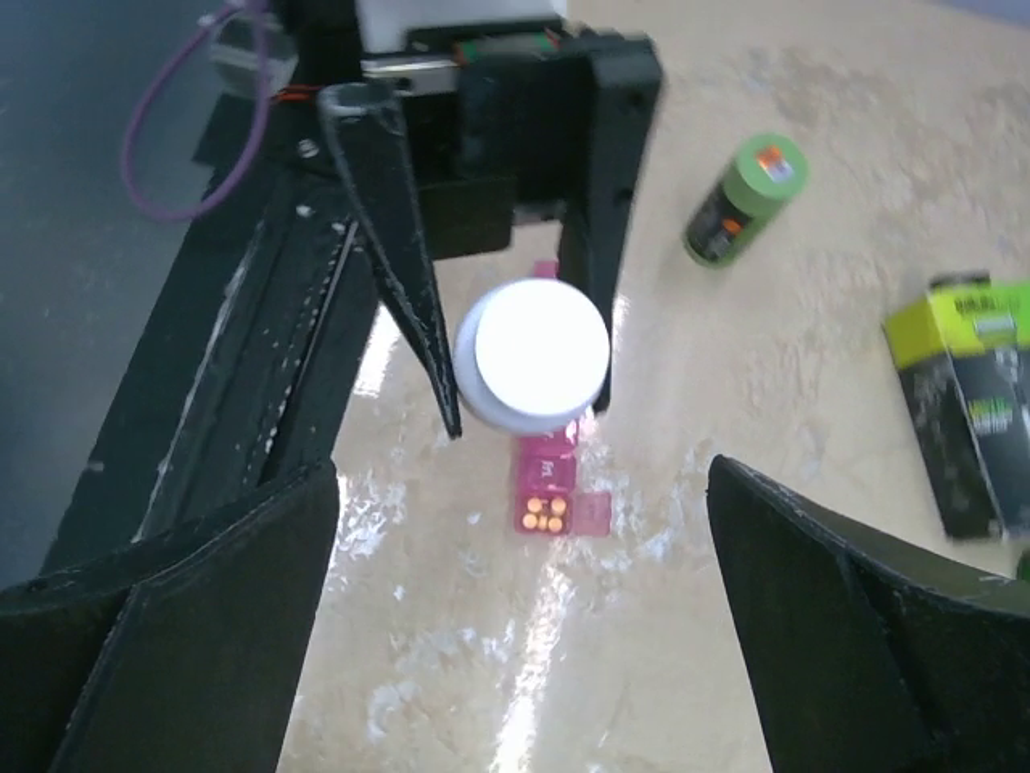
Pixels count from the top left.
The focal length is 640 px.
Input: Range to the white cap at x=531, y=345?
Output: 7.0 in
Input: What would you say the width of the white cap at x=531, y=345 is?
Output: 1.9 in
